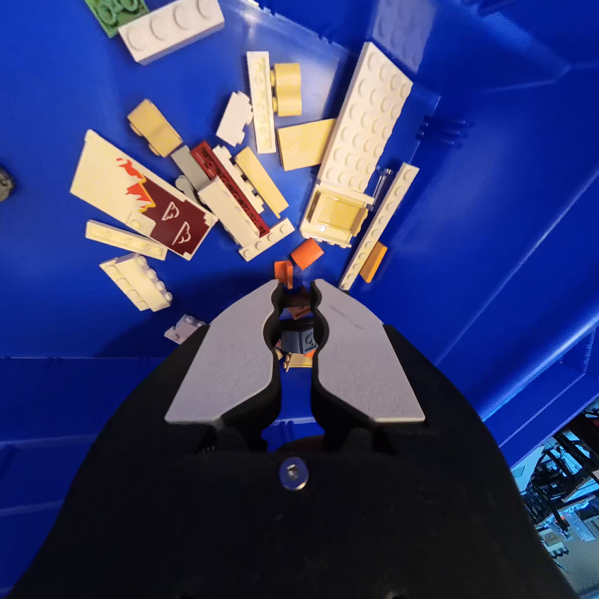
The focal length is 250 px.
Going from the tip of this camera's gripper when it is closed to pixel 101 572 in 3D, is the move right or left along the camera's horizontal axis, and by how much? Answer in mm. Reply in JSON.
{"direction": "left", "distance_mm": 30}

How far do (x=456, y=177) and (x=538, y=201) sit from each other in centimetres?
3.5

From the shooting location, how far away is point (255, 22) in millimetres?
91

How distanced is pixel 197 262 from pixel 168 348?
69 mm

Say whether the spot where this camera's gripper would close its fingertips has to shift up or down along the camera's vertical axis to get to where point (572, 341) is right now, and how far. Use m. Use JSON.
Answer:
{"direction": "down", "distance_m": 0.021}

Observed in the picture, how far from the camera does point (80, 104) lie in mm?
92

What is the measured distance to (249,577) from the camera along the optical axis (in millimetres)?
38

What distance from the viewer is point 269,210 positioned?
13.2cm

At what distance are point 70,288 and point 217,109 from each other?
0.376 feet

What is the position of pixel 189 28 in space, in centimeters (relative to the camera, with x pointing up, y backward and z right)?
(8.7, -8.1, -3.6)

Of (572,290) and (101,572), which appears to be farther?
(572,290)

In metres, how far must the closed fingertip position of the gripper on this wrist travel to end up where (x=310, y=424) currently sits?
0.098

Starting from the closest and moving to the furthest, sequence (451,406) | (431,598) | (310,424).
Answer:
1. (431,598)
2. (451,406)
3. (310,424)

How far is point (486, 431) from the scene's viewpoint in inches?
2.40

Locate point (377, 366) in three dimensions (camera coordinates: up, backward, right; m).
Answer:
(-0.021, -0.078, 0.024)

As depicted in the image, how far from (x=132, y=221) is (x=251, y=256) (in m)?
0.057

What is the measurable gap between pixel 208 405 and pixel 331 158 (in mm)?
109

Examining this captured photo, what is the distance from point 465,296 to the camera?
106 millimetres

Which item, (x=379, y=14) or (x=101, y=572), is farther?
(x=379, y=14)

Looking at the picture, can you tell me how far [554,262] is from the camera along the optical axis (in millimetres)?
81

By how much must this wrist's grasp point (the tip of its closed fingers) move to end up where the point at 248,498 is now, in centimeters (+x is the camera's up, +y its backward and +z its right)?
(-4.5, 9.8, -0.8)

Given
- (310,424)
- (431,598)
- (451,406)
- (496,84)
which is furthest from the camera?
(310,424)

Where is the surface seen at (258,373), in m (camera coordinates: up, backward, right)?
(-0.022, -0.076, -0.013)

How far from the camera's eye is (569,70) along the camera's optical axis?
7.8 centimetres

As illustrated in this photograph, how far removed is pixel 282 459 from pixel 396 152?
0.471ft

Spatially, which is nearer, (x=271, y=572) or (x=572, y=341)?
(x=271, y=572)

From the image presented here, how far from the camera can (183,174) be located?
4.45 inches
